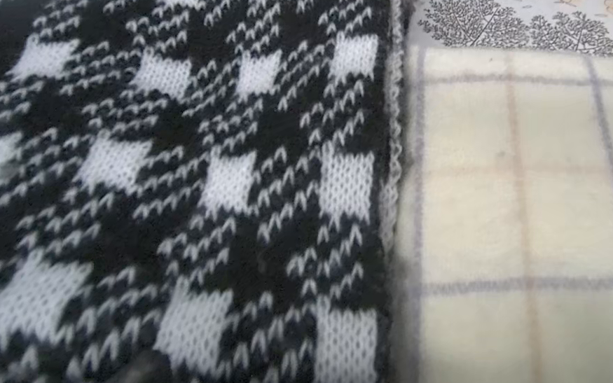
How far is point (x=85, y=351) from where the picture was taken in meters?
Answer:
0.128m
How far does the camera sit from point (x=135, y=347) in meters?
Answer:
0.128m
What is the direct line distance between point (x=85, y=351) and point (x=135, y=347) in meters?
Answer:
0.011m
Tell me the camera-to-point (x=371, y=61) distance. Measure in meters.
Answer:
0.153m
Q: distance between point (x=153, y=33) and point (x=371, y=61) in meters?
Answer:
0.091m
